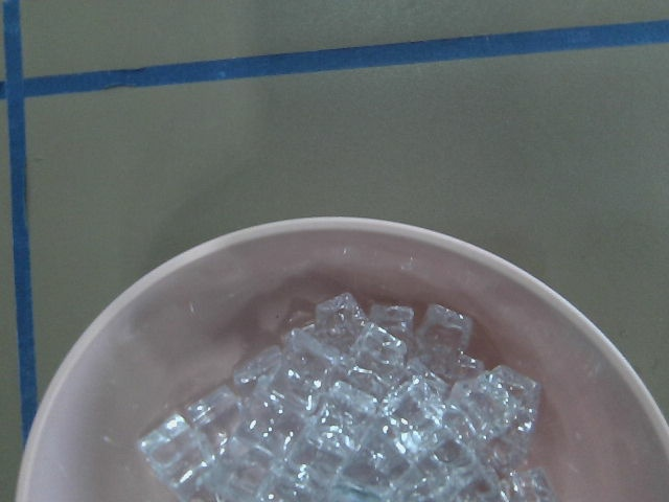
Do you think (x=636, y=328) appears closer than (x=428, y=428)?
No

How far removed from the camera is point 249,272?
16.9cm

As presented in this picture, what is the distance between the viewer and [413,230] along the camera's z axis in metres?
0.142

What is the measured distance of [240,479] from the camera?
196 millimetres

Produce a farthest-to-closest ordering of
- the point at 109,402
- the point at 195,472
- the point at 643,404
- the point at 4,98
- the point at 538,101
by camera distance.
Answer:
the point at 4,98
the point at 538,101
the point at 195,472
the point at 109,402
the point at 643,404

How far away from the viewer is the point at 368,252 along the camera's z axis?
6.32 inches

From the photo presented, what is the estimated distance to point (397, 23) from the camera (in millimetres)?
231

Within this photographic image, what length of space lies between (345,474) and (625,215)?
16.8cm

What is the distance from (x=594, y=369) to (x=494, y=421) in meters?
0.051

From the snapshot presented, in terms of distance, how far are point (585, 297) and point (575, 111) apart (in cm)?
8.6

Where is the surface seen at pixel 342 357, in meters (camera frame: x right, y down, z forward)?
(0.003, 0.045, 0.203)

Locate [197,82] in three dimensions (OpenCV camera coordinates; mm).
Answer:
(-70, -84, 242)

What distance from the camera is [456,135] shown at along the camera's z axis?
22.9 centimetres

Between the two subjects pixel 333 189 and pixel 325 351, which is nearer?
pixel 325 351

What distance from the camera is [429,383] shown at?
0.193 meters

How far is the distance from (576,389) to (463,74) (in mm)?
146

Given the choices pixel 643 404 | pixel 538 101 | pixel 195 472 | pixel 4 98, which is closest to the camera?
pixel 643 404

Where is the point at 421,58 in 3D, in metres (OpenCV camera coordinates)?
(0.041, -0.091, 0.230)

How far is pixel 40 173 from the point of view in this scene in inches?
9.96

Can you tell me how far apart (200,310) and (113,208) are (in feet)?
0.340

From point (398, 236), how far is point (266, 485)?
118 millimetres

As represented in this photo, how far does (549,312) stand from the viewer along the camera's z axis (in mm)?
140

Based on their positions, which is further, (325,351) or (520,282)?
(325,351)
